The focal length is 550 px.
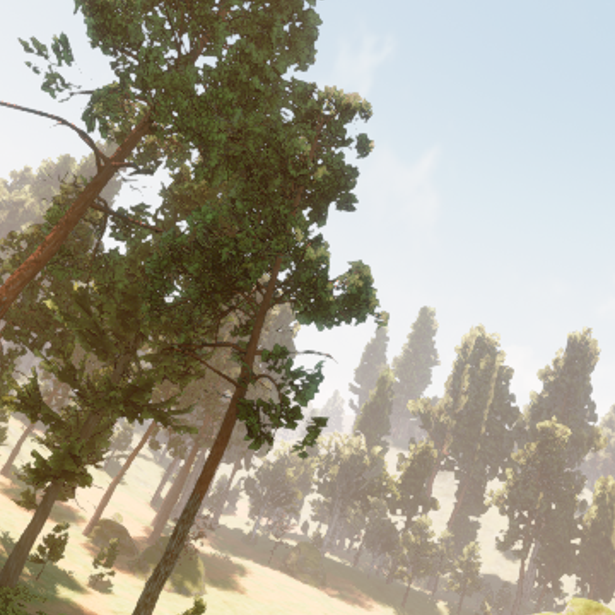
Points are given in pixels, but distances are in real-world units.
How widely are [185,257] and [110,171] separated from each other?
7091mm

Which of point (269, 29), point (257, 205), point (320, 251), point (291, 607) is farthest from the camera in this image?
point (291, 607)

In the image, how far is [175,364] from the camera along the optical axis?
1413 inches

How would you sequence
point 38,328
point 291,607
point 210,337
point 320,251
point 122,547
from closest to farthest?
1. point 320,251
2. point 210,337
3. point 38,328
4. point 122,547
5. point 291,607

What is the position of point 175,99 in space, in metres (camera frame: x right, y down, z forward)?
(-5.77, -9.25, 25.19)

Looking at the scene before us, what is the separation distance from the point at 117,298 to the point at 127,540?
1375 inches

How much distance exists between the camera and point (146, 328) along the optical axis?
32973mm

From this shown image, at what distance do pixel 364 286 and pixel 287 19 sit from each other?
18.6 meters

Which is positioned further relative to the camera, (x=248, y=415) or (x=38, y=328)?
(x=38, y=328)

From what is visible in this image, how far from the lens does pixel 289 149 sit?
26541 mm

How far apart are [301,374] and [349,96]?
1578 centimetres

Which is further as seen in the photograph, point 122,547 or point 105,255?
point 122,547

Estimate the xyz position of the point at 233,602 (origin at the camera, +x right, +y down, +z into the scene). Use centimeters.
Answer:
(-702, 2865, 5309)

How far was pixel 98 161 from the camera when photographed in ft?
94.5

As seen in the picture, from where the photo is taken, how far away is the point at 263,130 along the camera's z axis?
90.4 feet

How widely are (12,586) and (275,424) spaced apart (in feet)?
66.8

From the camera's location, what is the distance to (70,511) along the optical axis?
63.2 meters

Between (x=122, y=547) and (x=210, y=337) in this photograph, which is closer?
(x=210, y=337)

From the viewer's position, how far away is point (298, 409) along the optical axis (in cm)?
2232

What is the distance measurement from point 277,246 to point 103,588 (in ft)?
113

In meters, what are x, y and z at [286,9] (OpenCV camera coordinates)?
(-1.08, -17.30, 32.43)

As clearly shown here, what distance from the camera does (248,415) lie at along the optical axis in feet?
73.1

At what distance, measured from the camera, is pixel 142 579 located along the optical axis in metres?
49.9
